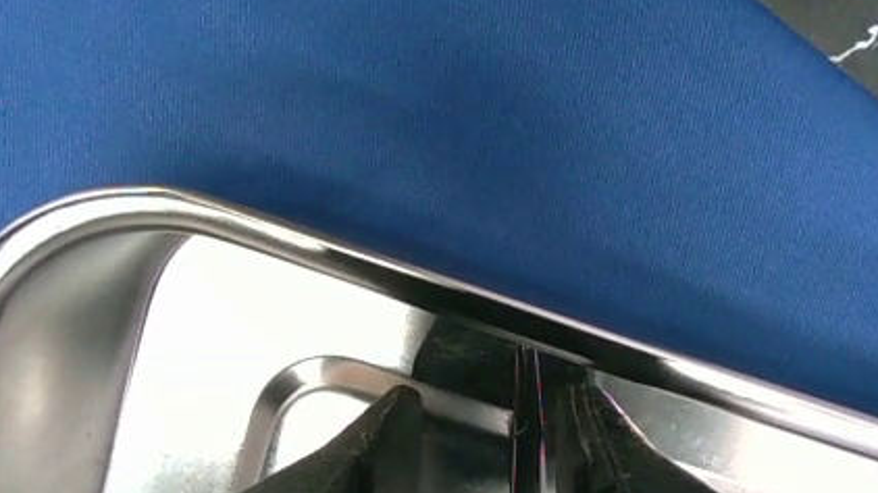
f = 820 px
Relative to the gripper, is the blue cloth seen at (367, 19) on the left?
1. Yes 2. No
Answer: 1. Yes
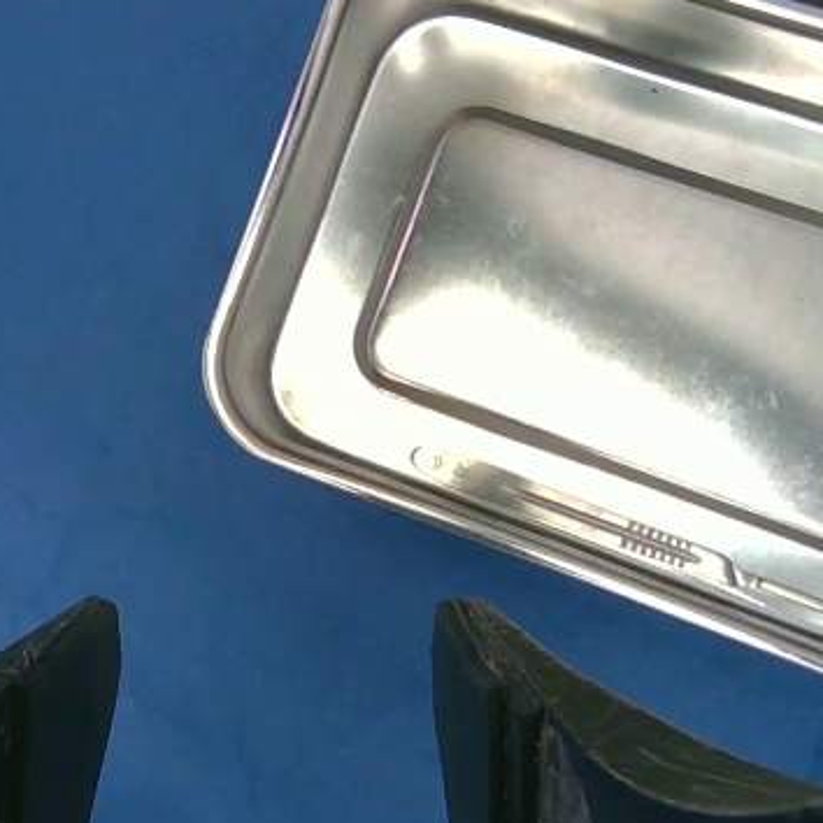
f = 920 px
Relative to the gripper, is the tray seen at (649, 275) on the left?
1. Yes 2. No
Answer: 2. No
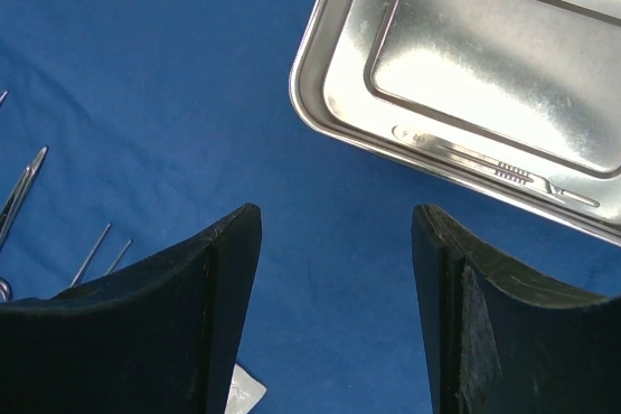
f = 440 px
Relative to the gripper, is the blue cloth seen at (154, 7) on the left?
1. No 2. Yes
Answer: 2. Yes
